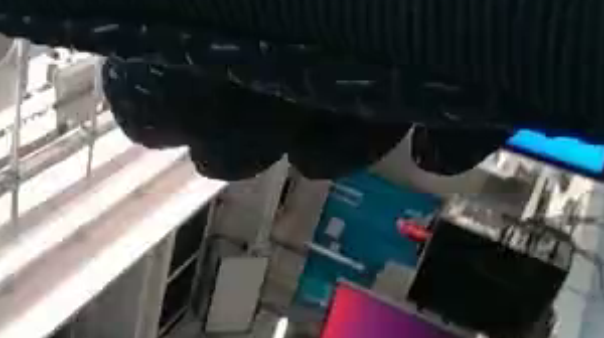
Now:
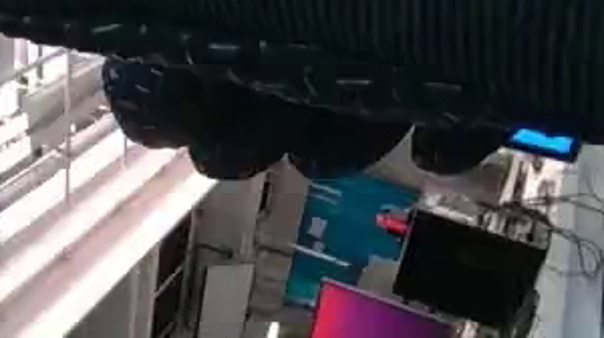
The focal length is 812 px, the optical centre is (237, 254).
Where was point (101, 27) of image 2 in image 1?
on the gripper
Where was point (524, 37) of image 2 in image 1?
on the gripper
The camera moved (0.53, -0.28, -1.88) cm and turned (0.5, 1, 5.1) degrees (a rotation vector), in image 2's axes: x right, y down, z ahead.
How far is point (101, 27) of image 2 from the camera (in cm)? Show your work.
Same point in image 1: it moves with the camera, so can't triangulate
Depth ~ 7.5 cm
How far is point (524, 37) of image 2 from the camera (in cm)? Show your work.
Same point in image 1: it moves with the camera, so can't triangulate
Depth ~ 6.1 cm
